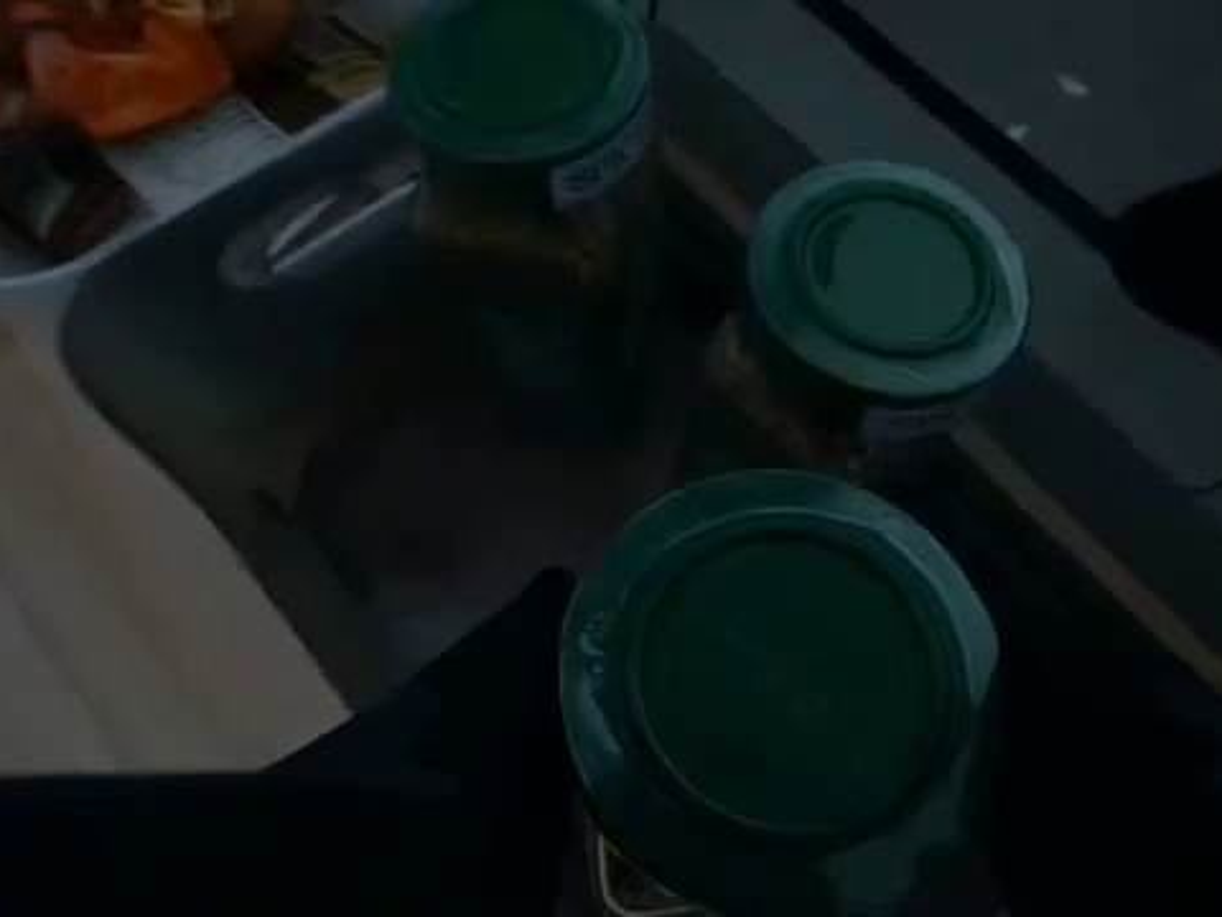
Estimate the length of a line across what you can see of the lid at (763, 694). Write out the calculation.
True span ≈ 4.1 cm
Edge pixels: (561, 694), (986, 694)
Span in pixels = 986 − 561 = 425 px
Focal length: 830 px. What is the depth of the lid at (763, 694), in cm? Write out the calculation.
Depth = focal length × true span ÷ span in pixels = 830 × 4.1 ÷ 425 = 8.0 cm
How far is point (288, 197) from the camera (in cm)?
16.9
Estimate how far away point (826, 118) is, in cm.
149.1
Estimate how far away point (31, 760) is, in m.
0.192
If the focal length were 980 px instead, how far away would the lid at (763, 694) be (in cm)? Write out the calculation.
Depth = focal length × true span ÷ span in pixels = 980 × 4.1 ÷ 425 = 9.5 cm
